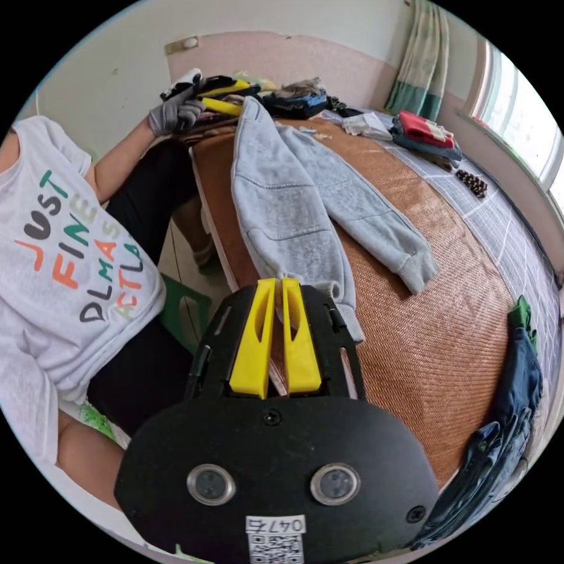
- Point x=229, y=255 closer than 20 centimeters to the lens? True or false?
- false
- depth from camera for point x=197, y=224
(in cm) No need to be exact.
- 61 centimeters
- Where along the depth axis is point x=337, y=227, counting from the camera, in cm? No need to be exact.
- 30 centimeters
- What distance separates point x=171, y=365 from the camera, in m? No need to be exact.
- 0.28 meters
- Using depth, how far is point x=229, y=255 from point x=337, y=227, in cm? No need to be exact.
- 19 centimeters
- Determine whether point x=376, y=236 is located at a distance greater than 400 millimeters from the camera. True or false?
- false
